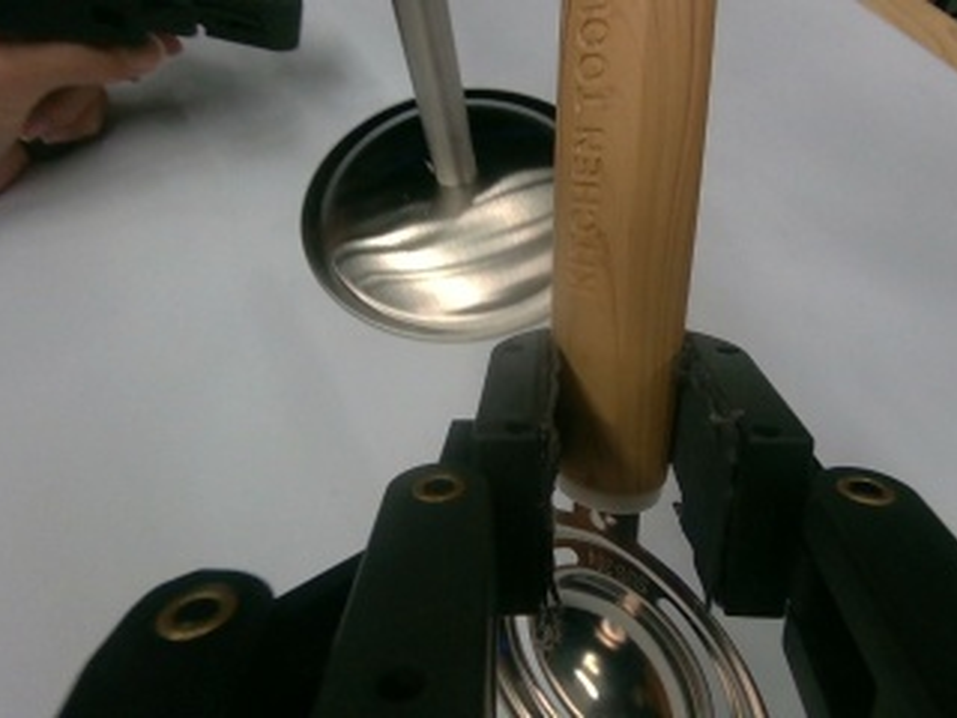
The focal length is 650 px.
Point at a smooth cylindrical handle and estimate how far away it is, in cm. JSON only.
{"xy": [635, 43], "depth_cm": 8.3}
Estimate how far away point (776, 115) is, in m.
0.325
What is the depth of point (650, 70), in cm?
8.4
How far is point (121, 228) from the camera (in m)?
0.301
